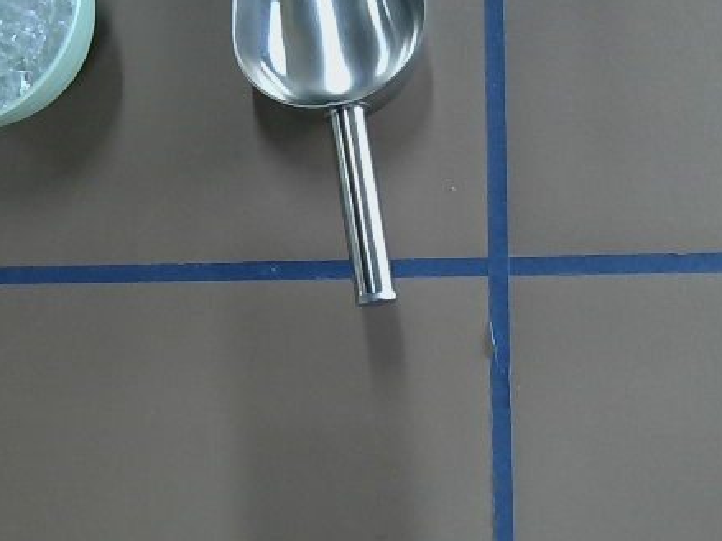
What distance is there between the surface at (543,231) and the surface at (96,533), in mm?
=> approximately 289 millimetres
What's the depth of the surface at (96,533) in this frame, in mm?
=> approximately 416 millimetres
Tell me how far into the scene the surface at (558,314) sits, measured from the camera. Report lengths in mm.
=> approximately 388 millimetres
What depth would a depth sensor at the camera report for the surface at (543,231), in mm?
=> approximately 390 millimetres
Say the depth of the surface at (152,201). Report lengths in mm.
=> approximately 419 millimetres
What's the camera depth reading for the surface at (617,431), in mm?
=> approximately 381 millimetres
How distant is the surface at (393,92) from the surface at (260,81), in mm?
=> approximately 66 millimetres
